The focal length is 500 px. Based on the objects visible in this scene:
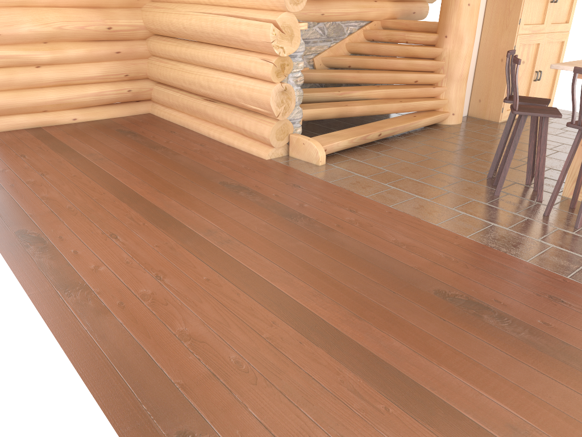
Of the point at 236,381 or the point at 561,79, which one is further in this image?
the point at 561,79

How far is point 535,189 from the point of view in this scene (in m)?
5.22

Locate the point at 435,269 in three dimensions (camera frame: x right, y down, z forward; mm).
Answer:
(1052, 371, 3679)

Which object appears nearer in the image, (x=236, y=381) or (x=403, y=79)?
(x=236, y=381)

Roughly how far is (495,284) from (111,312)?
8.43ft

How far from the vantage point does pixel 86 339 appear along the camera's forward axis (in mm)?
2854

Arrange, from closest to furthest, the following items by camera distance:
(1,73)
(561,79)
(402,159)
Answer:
(402,159), (1,73), (561,79)

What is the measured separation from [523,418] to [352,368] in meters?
0.84

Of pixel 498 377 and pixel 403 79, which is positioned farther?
pixel 403 79

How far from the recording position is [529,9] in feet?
24.8

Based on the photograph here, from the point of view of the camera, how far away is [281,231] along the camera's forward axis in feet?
13.8

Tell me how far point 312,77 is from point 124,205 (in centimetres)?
381

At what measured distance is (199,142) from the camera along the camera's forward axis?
21.6 feet

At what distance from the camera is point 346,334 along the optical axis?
2.95 meters

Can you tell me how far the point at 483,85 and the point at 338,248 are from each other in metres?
5.50

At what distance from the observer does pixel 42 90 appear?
7012mm

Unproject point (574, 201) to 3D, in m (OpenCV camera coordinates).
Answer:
(2.69, -0.16, 4.77)

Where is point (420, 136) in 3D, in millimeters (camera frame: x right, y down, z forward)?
(1825, -1151, 7114)

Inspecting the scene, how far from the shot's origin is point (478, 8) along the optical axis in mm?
7299

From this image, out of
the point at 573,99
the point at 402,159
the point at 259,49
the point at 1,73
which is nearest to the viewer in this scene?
the point at 573,99

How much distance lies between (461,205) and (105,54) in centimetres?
549

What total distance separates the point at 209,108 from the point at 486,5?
15.0 ft

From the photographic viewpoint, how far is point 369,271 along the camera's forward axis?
11.9 ft
